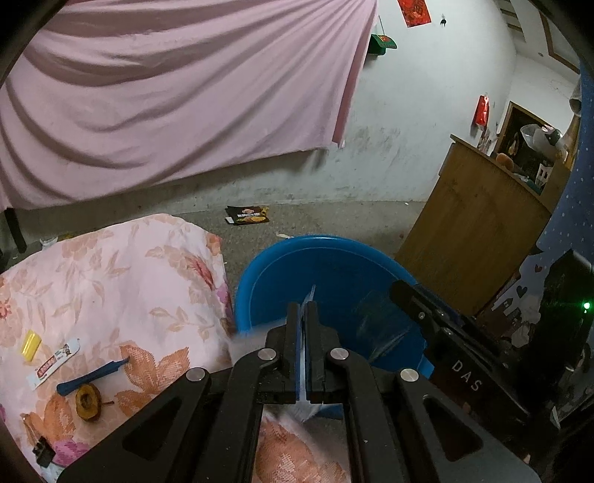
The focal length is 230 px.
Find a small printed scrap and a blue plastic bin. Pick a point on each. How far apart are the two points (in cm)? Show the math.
Small printed scrap: pixel (242, 215), depth ~ 113.3 cm
Blue plastic bin: pixel (351, 275), depth ~ 37.3 cm
Difference in the image plane ~ 43.4 cm
Depth difference = 113.3 - 37.3 = 76.0 cm
Total distance = sqrt(difference in the image plane**2 + depth difference**2) = sqrt(43.4**2 + 76.0**2) = 87.5 cm
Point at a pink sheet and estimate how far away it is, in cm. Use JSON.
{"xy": [267, 94], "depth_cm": 77.5}
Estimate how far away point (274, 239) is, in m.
1.070
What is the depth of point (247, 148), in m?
0.899
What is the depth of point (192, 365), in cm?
12.6
